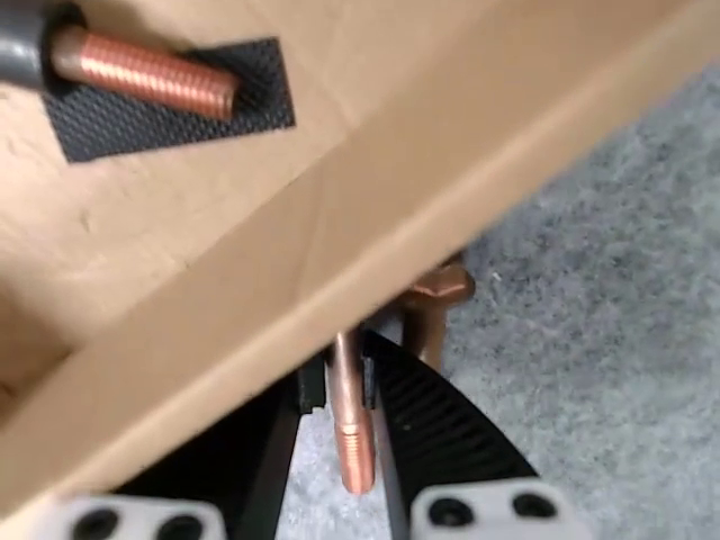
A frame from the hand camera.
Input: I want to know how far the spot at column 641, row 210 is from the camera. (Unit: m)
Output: 0.092 meters
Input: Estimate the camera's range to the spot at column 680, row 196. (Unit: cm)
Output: 9.1 centimeters
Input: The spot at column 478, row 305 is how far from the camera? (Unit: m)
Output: 0.103 meters
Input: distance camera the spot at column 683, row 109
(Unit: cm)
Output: 8.4 centimeters
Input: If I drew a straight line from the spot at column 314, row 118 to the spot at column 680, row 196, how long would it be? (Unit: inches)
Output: 2.6 inches
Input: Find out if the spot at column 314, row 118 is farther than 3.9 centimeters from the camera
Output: yes
